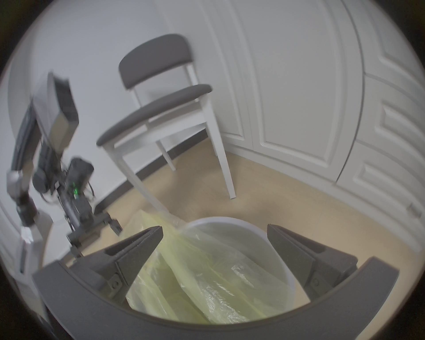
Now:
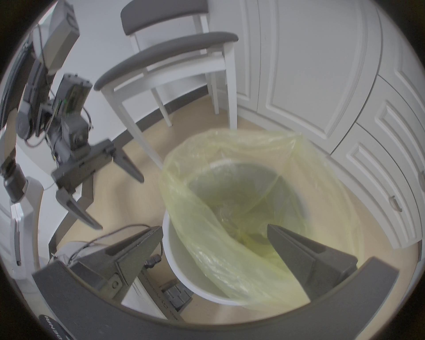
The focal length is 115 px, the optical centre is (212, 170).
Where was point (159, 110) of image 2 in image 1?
[162, 157]
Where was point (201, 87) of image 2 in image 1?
[200, 131]
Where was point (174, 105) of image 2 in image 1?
[178, 149]
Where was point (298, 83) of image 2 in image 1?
[286, 116]
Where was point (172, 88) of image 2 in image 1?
[175, 134]
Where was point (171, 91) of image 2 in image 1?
[174, 137]
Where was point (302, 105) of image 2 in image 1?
[295, 136]
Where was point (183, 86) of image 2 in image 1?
[185, 131]
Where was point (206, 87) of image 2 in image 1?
[205, 131]
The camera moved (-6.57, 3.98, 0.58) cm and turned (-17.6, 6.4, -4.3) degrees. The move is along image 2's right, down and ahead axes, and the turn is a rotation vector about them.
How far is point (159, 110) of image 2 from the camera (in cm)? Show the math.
Same point in image 1: (162, 157)
Lens distortion: too large to triangulate
Depth by eye ≈ 74.6 cm
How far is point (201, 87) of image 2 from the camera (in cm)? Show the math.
Same point in image 1: (200, 131)
Lens distortion: too large to triangulate
Depth by eye ≈ 84.0 cm
